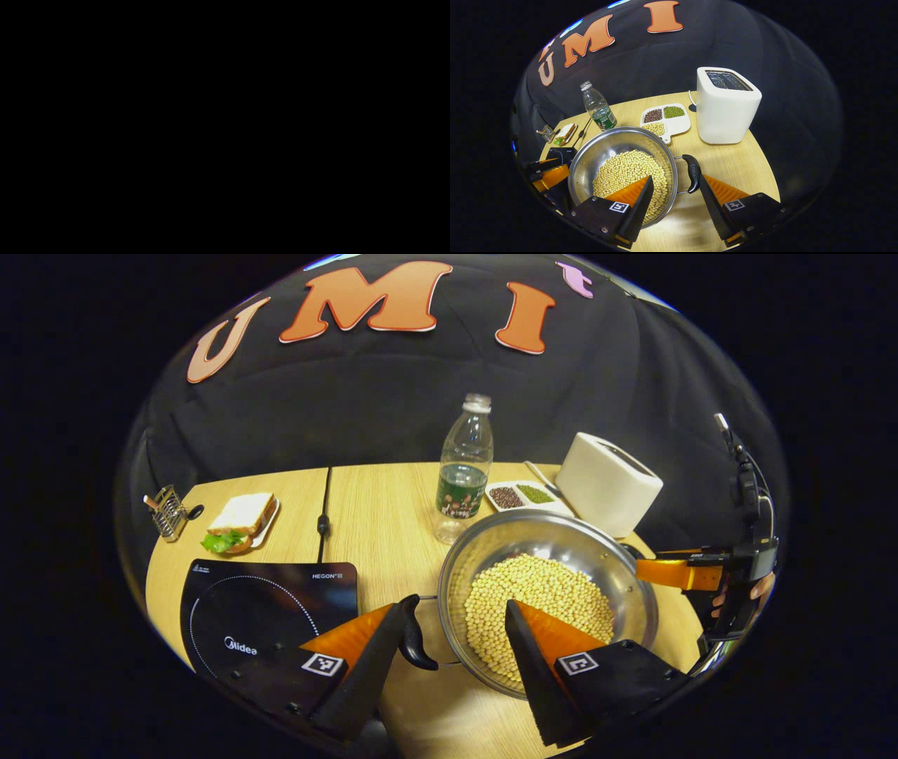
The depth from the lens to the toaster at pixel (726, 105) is 17.6 centimeters.
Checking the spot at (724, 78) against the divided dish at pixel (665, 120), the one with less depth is the spot at (724, 78).
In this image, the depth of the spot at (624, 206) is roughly 6.2 centimeters.
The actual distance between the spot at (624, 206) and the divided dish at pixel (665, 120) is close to 28.7 centimeters.
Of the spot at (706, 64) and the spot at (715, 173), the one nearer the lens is the spot at (715, 173).
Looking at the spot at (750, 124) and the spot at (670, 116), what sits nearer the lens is the spot at (750, 124).
